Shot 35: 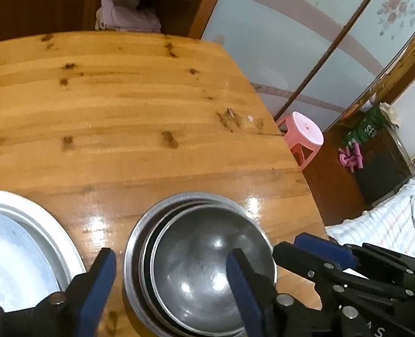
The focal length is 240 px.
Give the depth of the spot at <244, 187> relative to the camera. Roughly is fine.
333 millimeters.
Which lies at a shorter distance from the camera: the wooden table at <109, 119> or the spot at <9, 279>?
The spot at <9, 279>.
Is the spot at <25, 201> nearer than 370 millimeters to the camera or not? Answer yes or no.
Yes.
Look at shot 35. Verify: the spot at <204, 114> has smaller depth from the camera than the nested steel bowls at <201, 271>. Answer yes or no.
No.
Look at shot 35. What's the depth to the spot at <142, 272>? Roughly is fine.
159 millimeters.
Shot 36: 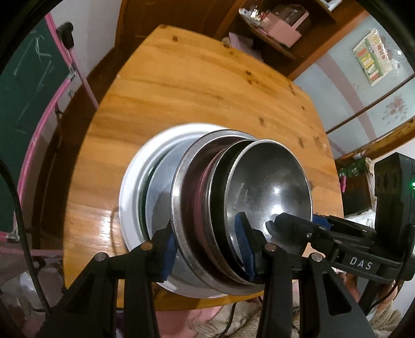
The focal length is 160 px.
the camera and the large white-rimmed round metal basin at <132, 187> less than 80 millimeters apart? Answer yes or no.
No.
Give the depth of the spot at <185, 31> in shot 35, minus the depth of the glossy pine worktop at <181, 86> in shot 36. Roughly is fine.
543 millimeters.
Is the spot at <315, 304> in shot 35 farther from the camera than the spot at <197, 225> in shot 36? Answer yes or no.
Yes.
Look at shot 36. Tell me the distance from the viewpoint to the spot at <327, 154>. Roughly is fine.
418 millimeters.
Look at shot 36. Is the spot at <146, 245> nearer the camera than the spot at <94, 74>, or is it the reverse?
The spot at <146, 245>.
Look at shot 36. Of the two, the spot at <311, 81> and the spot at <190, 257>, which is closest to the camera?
The spot at <190, 257>.
